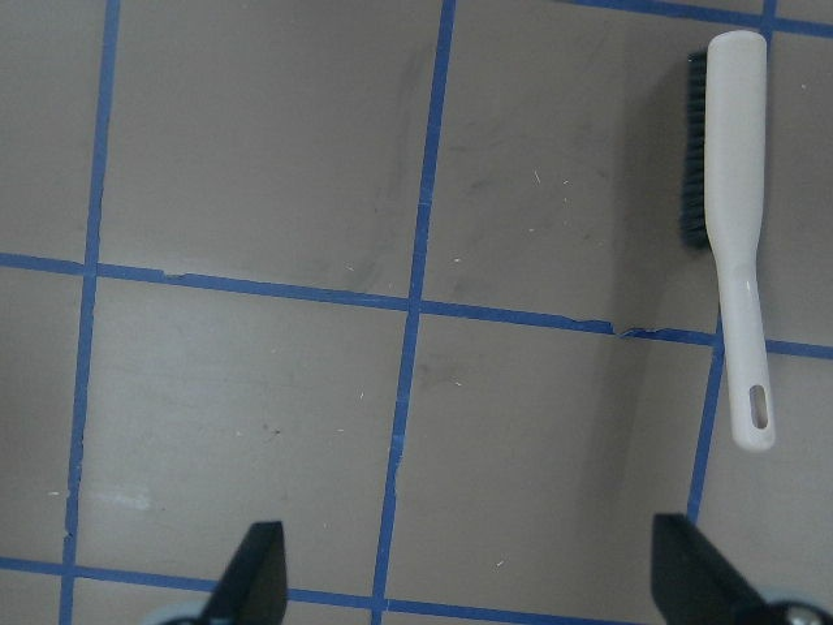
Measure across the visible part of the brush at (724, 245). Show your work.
Actual size ≈ 23.1 cm
Endpoints: (720, 36), (728, 387)
Size in pixels = √((728 − 720)² + (387 − 36)²) = 351 px
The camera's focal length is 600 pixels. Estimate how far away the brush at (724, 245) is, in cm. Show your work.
Distance = focal length × actual size / size in pixels = 600 × 23.1 / 351 = 39.5 cm
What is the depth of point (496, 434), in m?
0.469
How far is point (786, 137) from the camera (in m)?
0.450
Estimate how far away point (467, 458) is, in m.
0.470
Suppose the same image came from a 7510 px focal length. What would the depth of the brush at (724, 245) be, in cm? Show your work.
Distance = focal length × actual size / size in pixels = 7510 × 23.1 / 351 = 494.2 cm
